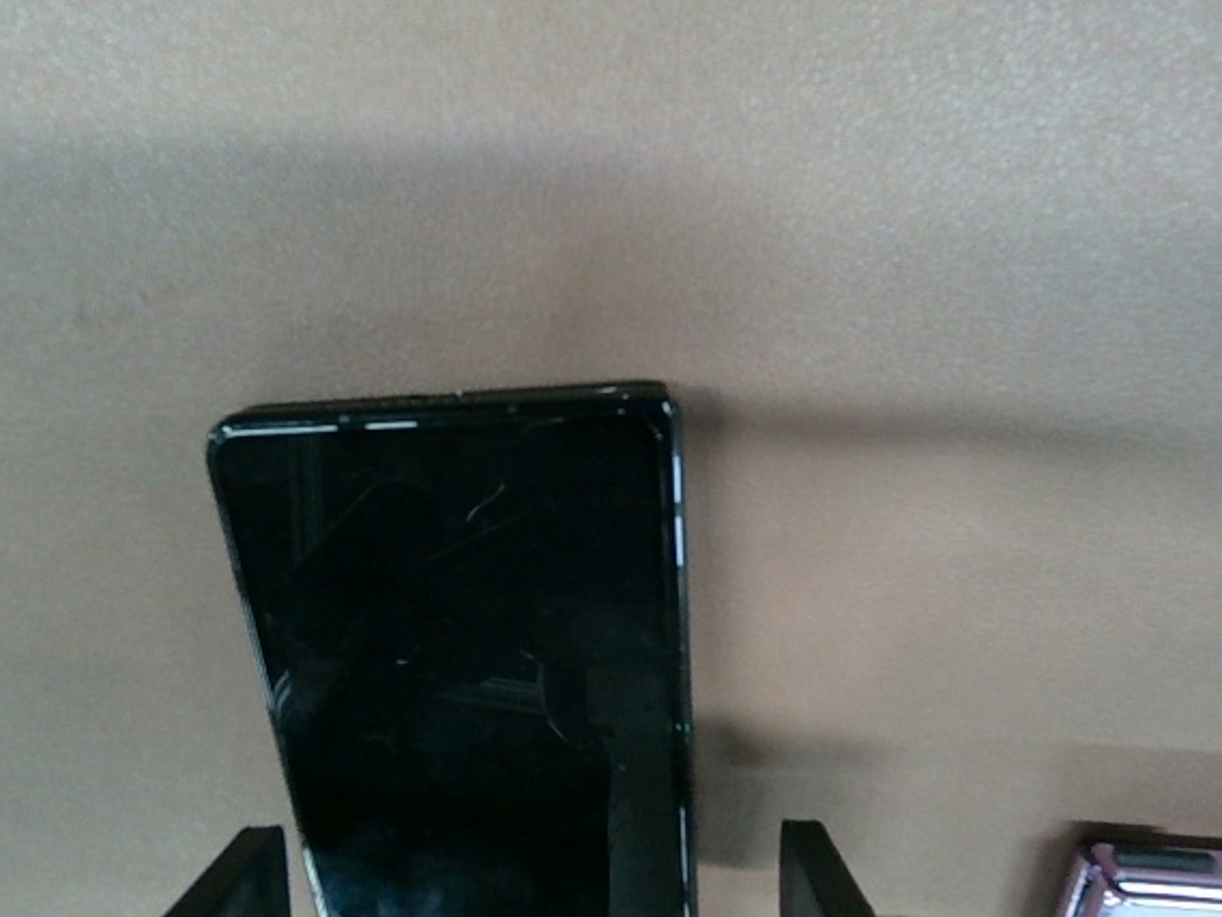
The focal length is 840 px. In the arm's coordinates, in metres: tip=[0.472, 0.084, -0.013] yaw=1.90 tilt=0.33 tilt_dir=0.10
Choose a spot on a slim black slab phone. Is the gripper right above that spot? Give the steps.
Slim black slab phone: pixel (467, 688)
Spot straight below the gripper: (538, 839)
Error right in the picture ~ -0.008 m
Error up in the picture ~ 0.045 m
Picture right, in the arm's axes = (cos(yaw), sin(yaw)) = (cos(1.90), sin(1.90)) = (-0.323, 0.946)
Picture up, in the arm's axes = (-sin(yaw), cos(yaw)) = (-0.946, -0.323)
Move = error right * picture right + error up * picture up = -0.008 * (-0.323, 0.946) + 0.045 * (-0.946, -0.323) = (-0.040, -0.022) m
Target = tip + move = (0.472, 0.084) + (-0.040, -0.022) = (0.432, 0.062) m
Distance to move = sqrt((-0.040)**2 + (-0.022)**2) = 0.046 m
Lined up (within 0.02 m)? 0.046 >= 0.02, so no
